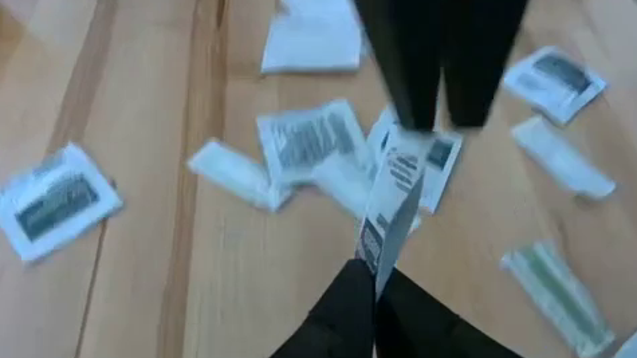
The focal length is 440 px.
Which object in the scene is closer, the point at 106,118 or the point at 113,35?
the point at 106,118

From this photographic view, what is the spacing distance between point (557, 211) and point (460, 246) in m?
0.057

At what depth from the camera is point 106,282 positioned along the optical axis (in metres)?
0.201

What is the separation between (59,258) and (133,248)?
0.113ft

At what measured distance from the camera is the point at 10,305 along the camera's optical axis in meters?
0.196

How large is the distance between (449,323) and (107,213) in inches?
7.84

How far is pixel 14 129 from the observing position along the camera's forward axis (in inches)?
10.18

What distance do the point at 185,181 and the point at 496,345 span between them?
7.77 inches

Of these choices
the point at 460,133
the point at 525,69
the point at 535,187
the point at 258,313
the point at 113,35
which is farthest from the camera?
the point at 113,35

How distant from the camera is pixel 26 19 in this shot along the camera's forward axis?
0.321 m

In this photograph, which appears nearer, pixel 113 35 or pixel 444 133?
pixel 444 133

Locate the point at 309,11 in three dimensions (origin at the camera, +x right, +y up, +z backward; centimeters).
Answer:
(-0.6, 12.0, -31.9)

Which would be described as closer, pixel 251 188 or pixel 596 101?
pixel 251 188

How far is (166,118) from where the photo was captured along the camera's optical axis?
0.261 m

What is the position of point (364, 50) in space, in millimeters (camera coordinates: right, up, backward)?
(31, 85, -294)

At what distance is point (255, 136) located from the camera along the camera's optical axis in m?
0.252

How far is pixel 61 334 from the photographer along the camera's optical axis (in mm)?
187

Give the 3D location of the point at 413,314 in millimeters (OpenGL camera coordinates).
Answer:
(17, -24, -75)

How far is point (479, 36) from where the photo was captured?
0.080 m

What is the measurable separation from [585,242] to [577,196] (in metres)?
0.027

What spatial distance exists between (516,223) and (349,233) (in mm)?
85

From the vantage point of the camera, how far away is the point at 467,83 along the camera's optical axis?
0.083 m

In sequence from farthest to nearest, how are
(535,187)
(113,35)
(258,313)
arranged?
(113,35)
(535,187)
(258,313)
